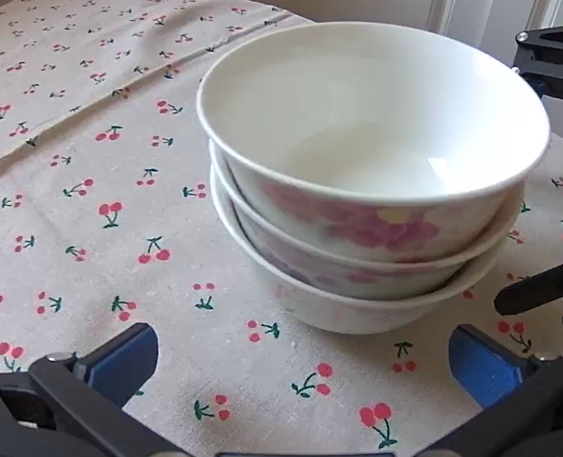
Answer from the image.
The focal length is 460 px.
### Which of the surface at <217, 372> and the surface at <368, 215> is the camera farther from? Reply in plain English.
Seen from the camera, of the surface at <217, 372> and the surface at <368, 215> the further one is the surface at <217, 372>.

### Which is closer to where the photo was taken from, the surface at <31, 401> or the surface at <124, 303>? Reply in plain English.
Comparing the surface at <31, 401> and the surface at <124, 303>, the smaller distance from the camera belongs to the surface at <31, 401>.

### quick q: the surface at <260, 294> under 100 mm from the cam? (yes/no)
no

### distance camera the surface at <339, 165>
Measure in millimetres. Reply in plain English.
From the viewpoint of this photo, the surface at <339, 165> is 178 mm away.

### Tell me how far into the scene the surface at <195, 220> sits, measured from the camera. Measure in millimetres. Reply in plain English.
The distance between the camera and the surface at <195, 220> comes out to 217 mm.

